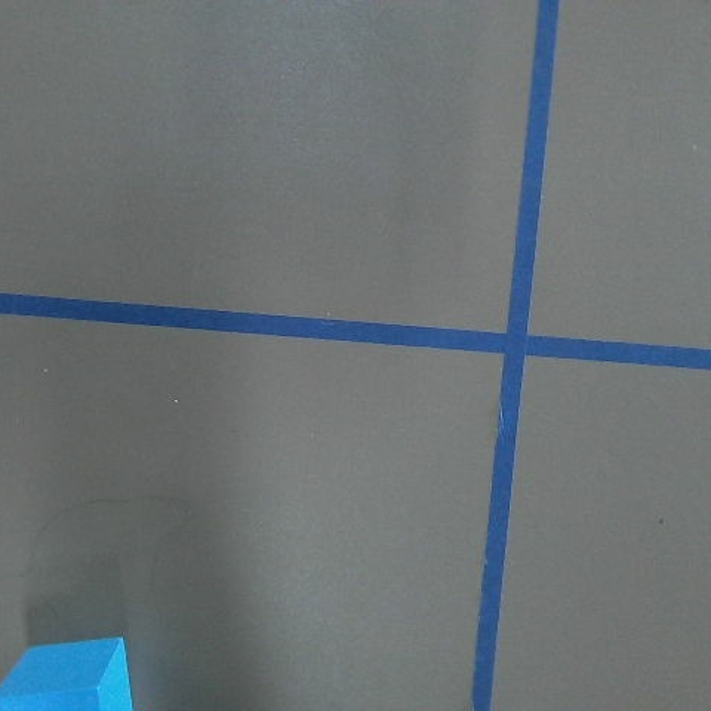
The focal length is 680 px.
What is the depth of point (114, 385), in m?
0.341
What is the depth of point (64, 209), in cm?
33.7
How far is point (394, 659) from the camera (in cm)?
34.9
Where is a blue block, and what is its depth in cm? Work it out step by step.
Position in the image: (74, 674)
Endpoints: (9, 674), (128, 674)
Apparent span = 128 - 9 = 119 px
True span: about 5.5 cm
Distance from the camera = focal length * true span / apparent span = 680 * 5.5 / 119 = 31.4 cm
